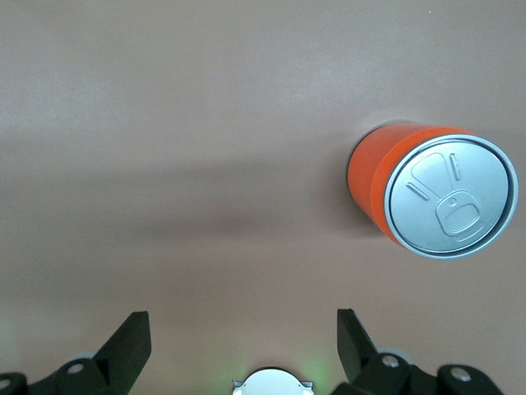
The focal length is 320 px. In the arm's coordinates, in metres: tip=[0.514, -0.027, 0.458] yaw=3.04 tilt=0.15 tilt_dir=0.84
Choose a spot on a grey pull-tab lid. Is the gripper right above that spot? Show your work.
Grey pull-tab lid: pixel (427, 193)
Spot straight below the gripper: (278, 172)
Error right in the image ≈ 0.198 m
Error up in the image ≈ 0.006 m, ignoring height (the point only appears below the landing spot because of the viewpoint)
Image right, in the arm's axes = (cos(yaw), sin(yaw)) = (cos(3.04), sin(3.04)) = (-0.995, 0.101)
Image up, in the arm's axes = (-sin(yaw), cos(yaw)) = (-0.101, -0.995)
Move = error right × image right + error up × image up = 0.198 × (-0.995, 0.101) + 0.006 × (-0.101, -0.995) = (-0.198, 0.014) m
Goal = tip + move = (0.514, -0.027) + (-0.198, 0.014) = (0.316, -0.013) m
Distance to move = √((-0.198)² + 0.014²) = 0.198 m
Lined up (within 0.02 m)? 0.198 ≥ 0.02, so no
